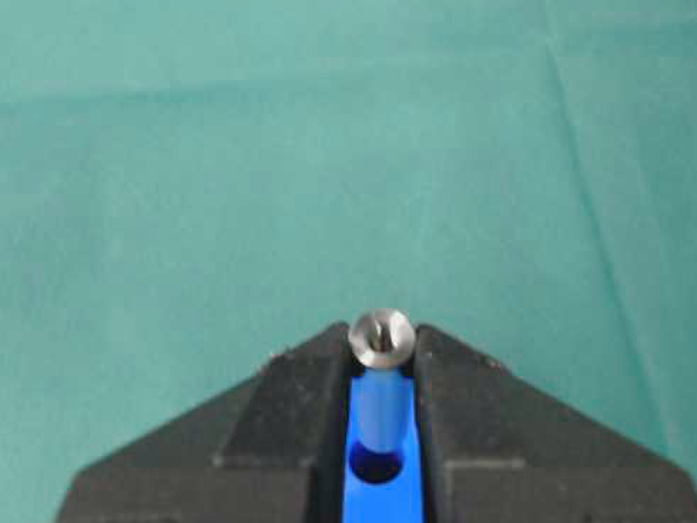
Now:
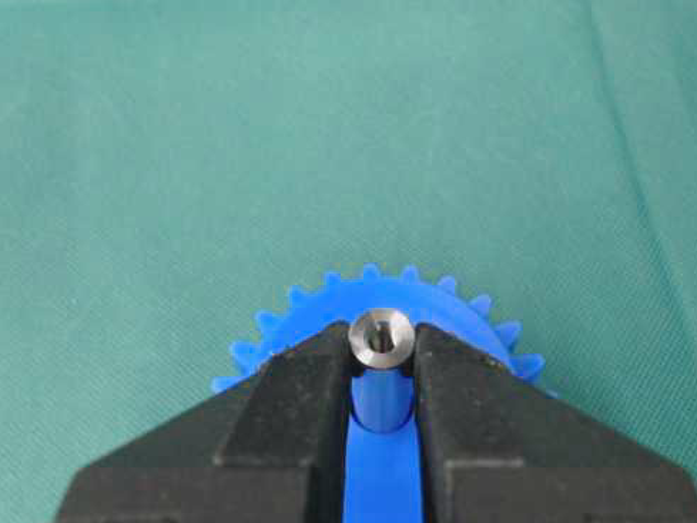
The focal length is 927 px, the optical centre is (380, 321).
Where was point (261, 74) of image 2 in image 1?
[270, 161]
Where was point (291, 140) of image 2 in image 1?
[297, 221]
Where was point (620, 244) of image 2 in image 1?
[591, 315]
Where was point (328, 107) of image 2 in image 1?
[330, 191]
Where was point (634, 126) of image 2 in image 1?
[604, 208]
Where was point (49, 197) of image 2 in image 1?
[80, 272]
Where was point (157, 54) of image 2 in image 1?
[177, 143]
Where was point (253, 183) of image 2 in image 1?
[262, 259]
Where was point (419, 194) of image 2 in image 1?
[411, 270]
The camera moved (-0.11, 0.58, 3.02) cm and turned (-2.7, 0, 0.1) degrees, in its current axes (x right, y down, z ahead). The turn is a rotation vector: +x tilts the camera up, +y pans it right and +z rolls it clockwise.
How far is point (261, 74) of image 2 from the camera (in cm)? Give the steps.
Same point in image 1: (270, 161)
Lens distortion: small
Without the rotation = (270, 161) rotated by (2.7, 0, -0.1) degrees = (269, 116)
Parallax in y = 116 - 74 = 42 px
Pixels from centre = 116 - 321 = -205 px
Depth = (focal length * move down - pixels from centre * move ahead) / parallax = (927 * 0.58 - (-205) * 3.02) / 42 = (537.66 - (-619.1)) / 42 = 1156.76 / 42 = 27.5 cm
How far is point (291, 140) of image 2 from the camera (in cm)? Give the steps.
Same point in image 1: (297, 221)
Lens distortion: small
Without the rotation = (297, 221) rotated by (2.7, 0, -0.1) degrees = (296, 177)
Parallax in y = 177 - 140 = 37 px
Pixels from centre = 177 - 321 = -144 px
Depth = (focal length * move down - pixels from centre * move ahead) / parallax = (927 * 0.58 - (-144) * 3.02) / 37 = (537.66 - (-434.88)) / 37 = 972.54 / 37 = 26.3 cm
